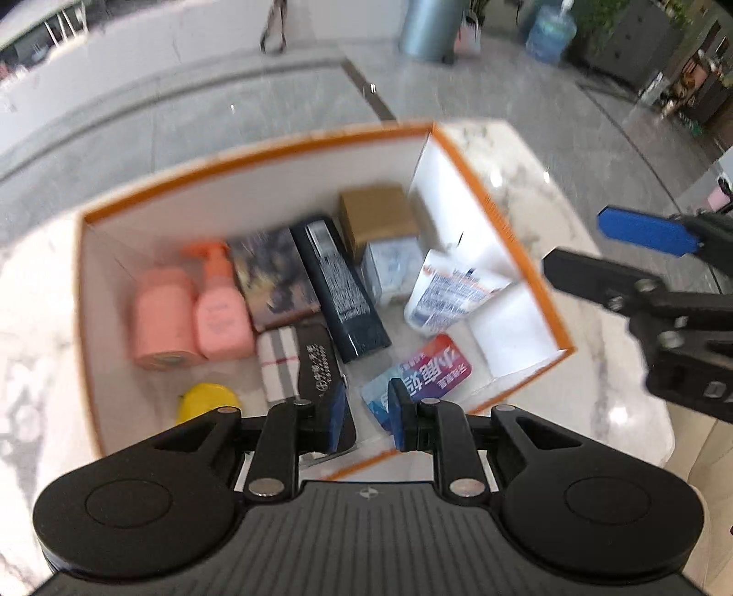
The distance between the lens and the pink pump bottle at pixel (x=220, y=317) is 21.2 cm.
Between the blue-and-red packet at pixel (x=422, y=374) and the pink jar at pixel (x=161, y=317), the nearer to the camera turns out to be the pink jar.
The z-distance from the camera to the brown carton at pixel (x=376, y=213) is 24.7 cm.
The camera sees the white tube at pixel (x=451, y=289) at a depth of 21.1 cm.
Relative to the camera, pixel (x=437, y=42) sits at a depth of 113.3 cm.
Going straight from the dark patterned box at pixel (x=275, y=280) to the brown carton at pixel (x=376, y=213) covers 8.8 cm.
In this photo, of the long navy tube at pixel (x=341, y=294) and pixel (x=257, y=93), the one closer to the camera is the long navy tube at pixel (x=341, y=294).
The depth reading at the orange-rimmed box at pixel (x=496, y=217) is 20.7 cm.
